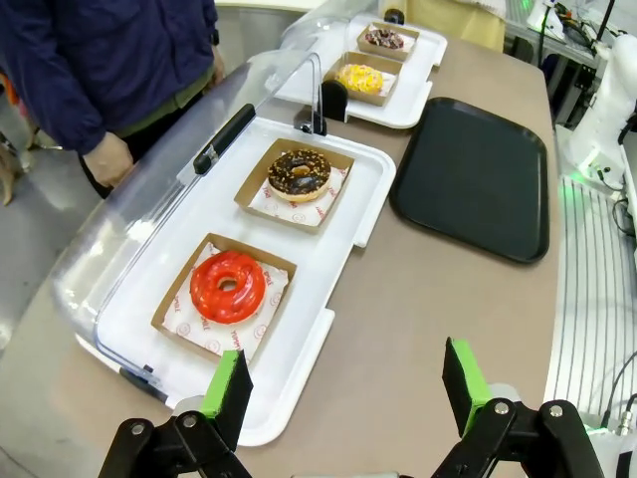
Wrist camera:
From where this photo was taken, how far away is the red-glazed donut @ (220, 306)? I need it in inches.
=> 15.7 in
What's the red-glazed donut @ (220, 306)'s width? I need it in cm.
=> 9.1 cm
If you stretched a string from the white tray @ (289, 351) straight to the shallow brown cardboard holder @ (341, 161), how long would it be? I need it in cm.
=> 29.9 cm
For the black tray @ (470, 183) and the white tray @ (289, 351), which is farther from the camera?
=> The black tray
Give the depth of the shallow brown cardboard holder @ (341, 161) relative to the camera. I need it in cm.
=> 54.9 cm
